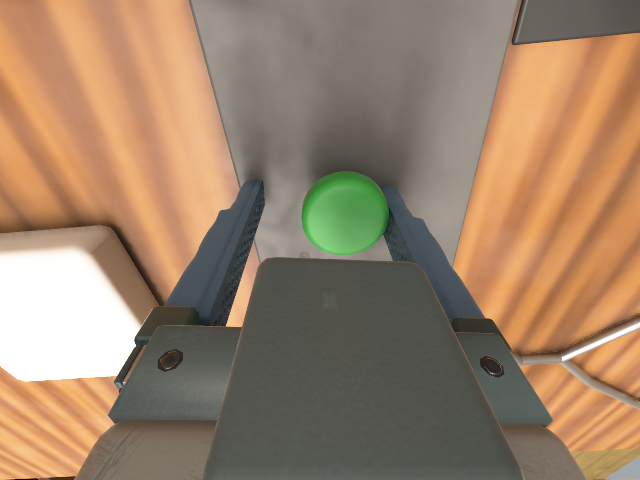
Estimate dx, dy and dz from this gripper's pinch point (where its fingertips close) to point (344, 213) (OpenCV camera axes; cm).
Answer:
(1.1, 1.4, -3.4)

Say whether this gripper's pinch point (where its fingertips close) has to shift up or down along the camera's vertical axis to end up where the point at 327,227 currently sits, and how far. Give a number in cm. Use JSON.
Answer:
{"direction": "down", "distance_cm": 2.0}

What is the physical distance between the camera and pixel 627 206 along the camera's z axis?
18.3 centimetres

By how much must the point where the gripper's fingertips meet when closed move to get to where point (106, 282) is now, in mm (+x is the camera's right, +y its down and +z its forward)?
(-135, 54, 7)

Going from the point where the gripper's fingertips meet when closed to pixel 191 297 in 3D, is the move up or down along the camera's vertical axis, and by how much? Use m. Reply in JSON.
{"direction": "down", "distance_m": 0.044}

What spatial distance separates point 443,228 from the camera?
0.181 m

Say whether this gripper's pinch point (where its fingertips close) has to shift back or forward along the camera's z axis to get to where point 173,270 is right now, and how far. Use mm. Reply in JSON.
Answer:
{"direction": "forward", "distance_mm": 42}

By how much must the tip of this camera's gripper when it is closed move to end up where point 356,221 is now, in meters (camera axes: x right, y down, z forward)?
(0.017, 0.018, -0.031)

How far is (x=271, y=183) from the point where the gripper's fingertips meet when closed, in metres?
0.030

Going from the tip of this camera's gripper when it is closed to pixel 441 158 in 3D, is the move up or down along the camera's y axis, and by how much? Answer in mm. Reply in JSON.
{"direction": "up", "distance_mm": 19}

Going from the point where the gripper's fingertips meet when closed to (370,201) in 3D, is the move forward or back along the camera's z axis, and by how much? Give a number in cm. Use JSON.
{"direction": "back", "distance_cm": 3.7}

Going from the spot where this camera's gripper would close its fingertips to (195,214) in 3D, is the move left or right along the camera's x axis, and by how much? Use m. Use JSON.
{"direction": "left", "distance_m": 0.083}

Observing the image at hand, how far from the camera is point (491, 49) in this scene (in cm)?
12.6

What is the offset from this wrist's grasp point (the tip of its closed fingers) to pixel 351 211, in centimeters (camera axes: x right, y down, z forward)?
(1.5, 1.3, -3.4)

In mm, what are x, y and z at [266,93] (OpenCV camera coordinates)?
(-26, -72, 135)

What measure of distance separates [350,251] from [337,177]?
4.0 cm

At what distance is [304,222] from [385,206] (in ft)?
0.131

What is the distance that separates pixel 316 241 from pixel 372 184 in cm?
4.0

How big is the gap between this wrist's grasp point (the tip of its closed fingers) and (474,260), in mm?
130

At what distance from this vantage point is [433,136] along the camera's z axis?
0.148m
